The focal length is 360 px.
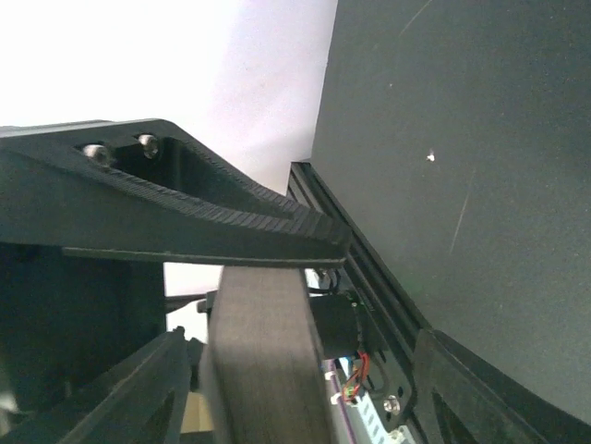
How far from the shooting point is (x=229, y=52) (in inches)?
19.23

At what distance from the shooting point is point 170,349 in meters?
0.083

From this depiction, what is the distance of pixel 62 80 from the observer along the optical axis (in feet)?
1.509

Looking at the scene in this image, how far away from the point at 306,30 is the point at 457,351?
0.512 metres

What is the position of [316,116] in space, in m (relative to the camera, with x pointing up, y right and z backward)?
(0.168, 0.038, -0.567)

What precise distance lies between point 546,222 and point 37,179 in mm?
213

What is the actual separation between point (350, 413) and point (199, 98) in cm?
45.0

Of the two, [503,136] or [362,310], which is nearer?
[503,136]

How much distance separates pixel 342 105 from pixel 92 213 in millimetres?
381

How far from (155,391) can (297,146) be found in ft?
1.773

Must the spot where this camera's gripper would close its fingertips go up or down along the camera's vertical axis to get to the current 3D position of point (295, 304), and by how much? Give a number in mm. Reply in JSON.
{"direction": "up", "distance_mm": 17}

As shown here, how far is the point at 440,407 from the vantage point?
0.266 feet

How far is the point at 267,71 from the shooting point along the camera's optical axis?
51.4cm

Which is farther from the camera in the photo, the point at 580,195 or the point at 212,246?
the point at 580,195

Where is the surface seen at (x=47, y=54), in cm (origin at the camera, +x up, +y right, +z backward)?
(20.8, -30.1, -44.1)

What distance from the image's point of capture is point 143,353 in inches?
2.98

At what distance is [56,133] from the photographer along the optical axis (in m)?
0.082

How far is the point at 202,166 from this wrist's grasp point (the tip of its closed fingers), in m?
0.061

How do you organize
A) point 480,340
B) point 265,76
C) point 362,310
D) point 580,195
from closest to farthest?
point 580,195, point 480,340, point 362,310, point 265,76

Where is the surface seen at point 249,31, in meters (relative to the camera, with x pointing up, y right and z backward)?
(0.255, -0.056, -0.480)

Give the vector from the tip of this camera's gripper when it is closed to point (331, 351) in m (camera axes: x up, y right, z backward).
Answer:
(-0.086, 0.034, -0.242)

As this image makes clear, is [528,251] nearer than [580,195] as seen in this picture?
No

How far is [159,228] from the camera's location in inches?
3.05

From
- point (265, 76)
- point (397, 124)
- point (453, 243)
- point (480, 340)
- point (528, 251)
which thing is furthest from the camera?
point (265, 76)

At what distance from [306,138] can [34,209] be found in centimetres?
53.2

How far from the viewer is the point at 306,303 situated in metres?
0.072

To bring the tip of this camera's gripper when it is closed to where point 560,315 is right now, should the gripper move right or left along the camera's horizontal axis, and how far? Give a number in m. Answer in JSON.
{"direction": "right", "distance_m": 0.131}
